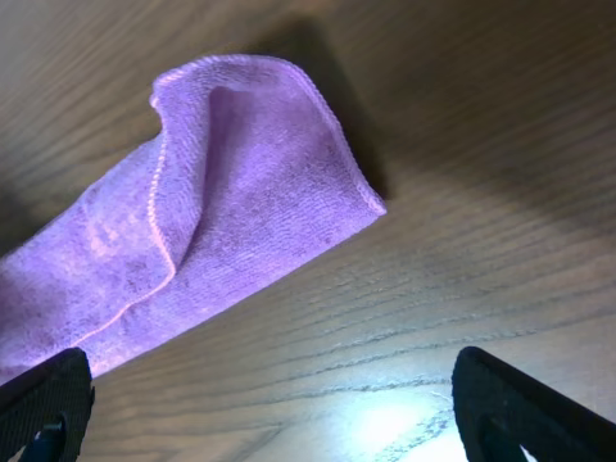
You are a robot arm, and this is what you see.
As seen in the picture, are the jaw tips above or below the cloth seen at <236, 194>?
Below
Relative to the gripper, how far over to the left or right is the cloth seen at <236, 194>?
Left by 1.5 cm
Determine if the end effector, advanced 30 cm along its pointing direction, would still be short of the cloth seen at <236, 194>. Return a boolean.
False
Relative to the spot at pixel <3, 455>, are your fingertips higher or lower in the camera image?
Higher
